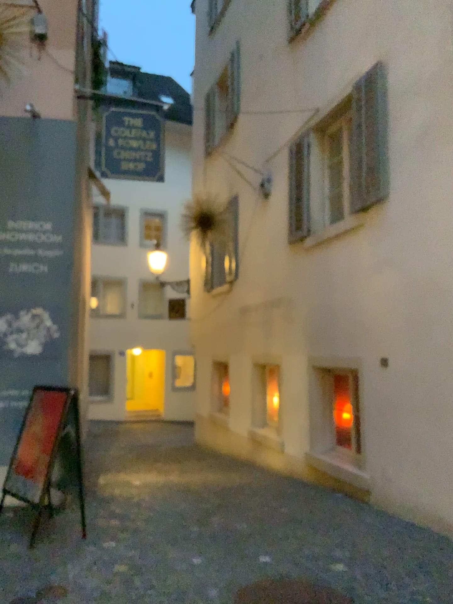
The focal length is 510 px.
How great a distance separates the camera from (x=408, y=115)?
460cm

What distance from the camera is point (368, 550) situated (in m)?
3.71

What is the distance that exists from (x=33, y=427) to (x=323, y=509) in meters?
2.74

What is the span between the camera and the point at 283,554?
12.1 feet

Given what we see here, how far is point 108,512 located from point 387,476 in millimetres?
2537

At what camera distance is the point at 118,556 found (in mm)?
3506

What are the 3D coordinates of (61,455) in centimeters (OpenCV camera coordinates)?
(-131, 128, 407)

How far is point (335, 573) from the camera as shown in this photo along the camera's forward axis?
3354 millimetres

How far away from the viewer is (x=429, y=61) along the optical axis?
428 cm

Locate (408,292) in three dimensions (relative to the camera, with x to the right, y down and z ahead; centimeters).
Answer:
(161, -3, 448)

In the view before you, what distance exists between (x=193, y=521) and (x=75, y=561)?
122 cm

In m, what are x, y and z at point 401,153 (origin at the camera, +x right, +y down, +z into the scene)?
(1.63, -1.32, 4.72)

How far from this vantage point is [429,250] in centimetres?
421

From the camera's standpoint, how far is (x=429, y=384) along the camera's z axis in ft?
13.8

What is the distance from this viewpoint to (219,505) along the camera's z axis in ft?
16.0
